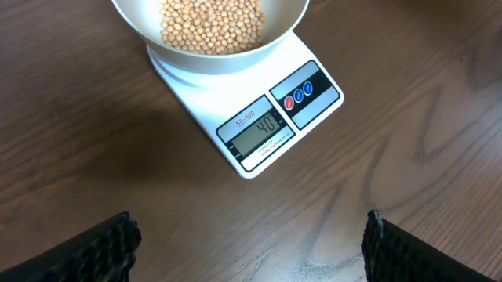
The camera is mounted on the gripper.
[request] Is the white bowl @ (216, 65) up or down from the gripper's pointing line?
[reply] up
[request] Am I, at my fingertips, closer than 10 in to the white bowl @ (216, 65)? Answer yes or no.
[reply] yes
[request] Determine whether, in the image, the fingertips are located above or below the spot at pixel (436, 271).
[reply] above
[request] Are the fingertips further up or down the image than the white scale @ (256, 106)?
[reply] down
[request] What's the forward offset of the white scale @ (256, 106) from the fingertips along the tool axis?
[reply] ~7.5 in
